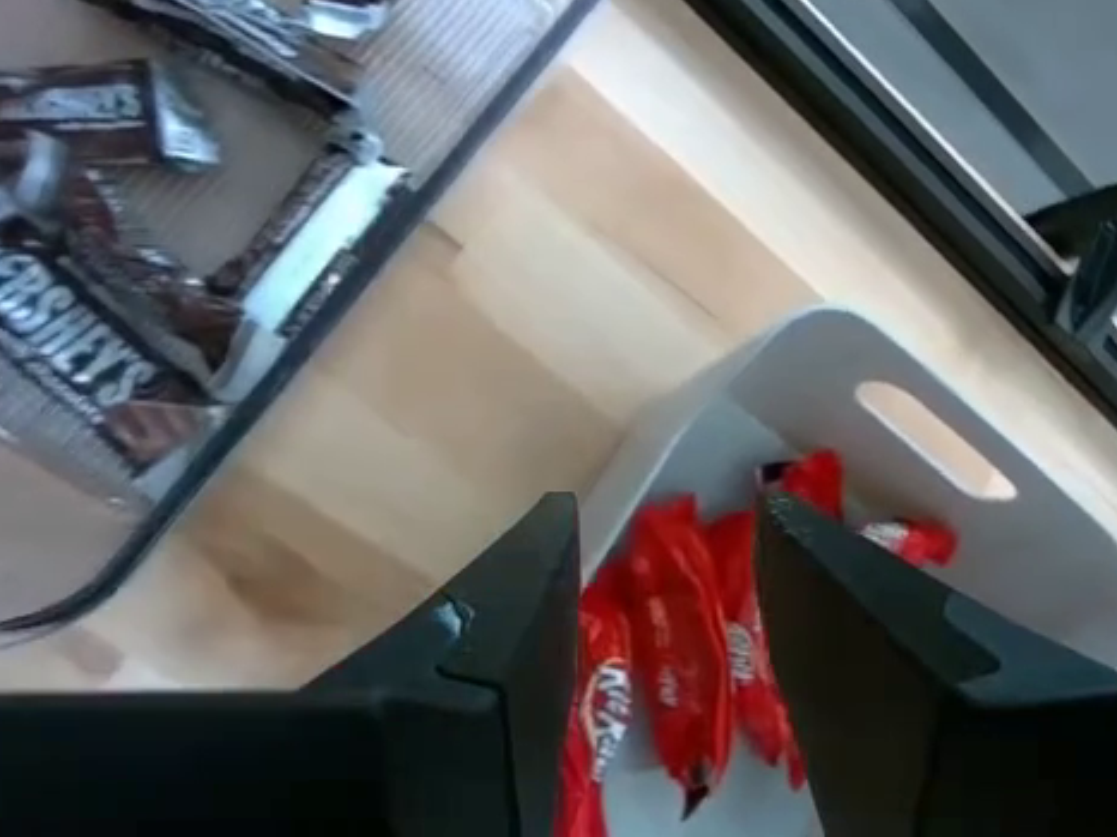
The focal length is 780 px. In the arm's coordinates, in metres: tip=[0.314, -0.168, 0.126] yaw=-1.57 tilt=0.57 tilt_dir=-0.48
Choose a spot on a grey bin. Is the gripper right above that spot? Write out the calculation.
Grey bin: pixel (904, 430)
Where the gripper would land: (522, 520)
Offset right in the image ≈ 0.110 m
Offset up in the image ≈ 0.028 m
Image right, in the arm's axes = (cos(yaw), sin(yaw)) = (cos(-1.57), sin(-1.57)) = (0.001, -1.000)
Image up, in the arm's axes = (-sin(yaw), cos(yaw)) = (1.000, 0.001)
Move = offset right · image right + offset up · image up = 0.110 · (0.001, -1.000) + 0.028 · (1.000, 0.001) = (0.028, -0.110) m
New position = tip + move = (0.314, -0.168) + (0.028, -0.110) = (0.342, -0.278) m
Distance to move = √(0.028² + (-0.110)²) = 0.114 m
Lined up (within 0.02 m)? 0.114 ≥ 0.02, so no
